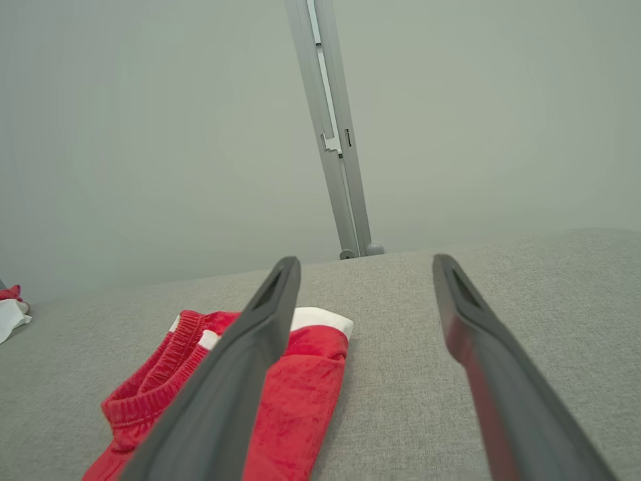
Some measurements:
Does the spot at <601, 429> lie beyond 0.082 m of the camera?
yes
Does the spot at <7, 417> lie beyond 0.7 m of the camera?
no
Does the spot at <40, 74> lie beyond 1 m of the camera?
no
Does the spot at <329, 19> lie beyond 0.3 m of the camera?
yes
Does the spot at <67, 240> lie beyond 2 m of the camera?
no
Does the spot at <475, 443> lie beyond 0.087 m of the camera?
yes
